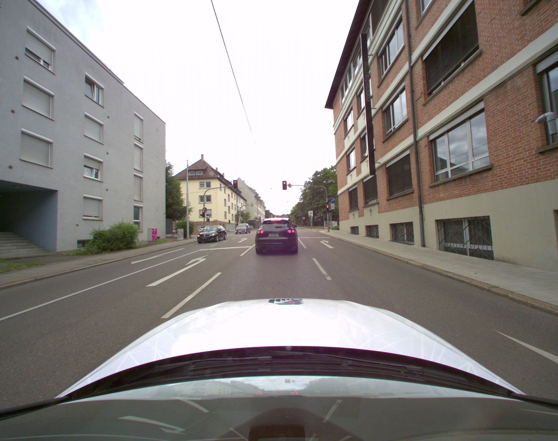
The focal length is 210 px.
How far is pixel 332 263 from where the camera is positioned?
733 centimetres

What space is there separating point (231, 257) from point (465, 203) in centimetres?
910

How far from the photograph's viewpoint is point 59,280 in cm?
669

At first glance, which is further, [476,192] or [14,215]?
[14,215]

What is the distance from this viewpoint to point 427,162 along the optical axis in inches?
365

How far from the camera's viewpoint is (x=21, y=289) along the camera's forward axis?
5.80m

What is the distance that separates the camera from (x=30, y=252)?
10950mm

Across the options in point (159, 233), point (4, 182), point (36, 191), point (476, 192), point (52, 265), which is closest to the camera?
point (476, 192)

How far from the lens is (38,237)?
1196 centimetres

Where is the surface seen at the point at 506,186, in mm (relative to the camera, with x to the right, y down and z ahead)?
(6510, -935, 6072)

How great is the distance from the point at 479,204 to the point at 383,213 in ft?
22.1

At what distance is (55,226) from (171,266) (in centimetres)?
990

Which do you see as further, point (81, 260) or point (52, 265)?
point (81, 260)

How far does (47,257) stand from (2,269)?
3.27 meters

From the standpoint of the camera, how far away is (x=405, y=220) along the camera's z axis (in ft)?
36.7

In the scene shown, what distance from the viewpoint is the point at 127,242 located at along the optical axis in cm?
1368

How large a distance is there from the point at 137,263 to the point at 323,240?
11.7 m

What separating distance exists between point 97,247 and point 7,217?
5403mm

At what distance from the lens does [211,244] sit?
1589 centimetres

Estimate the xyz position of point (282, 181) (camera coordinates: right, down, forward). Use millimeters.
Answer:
(-59, -4280, 24133)

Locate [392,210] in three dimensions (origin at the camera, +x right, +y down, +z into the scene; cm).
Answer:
(654, -49, 1241)

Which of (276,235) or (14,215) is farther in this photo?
(14,215)

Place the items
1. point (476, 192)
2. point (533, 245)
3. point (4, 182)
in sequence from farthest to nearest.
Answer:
point (4, 182) > point (476, 192) > point (533, 245)
